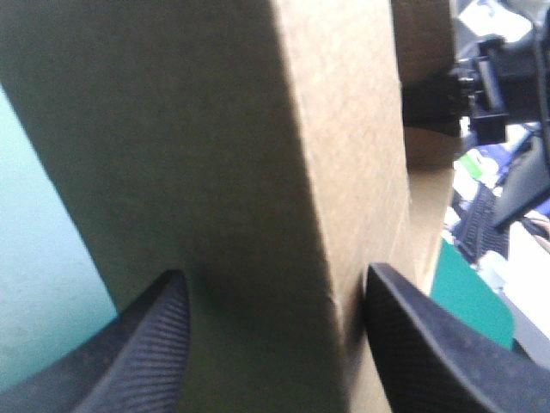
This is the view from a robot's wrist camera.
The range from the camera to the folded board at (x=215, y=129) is 4 inches.
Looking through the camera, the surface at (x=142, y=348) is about 3 inches away.
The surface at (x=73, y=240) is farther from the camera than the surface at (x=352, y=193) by 11 inches.
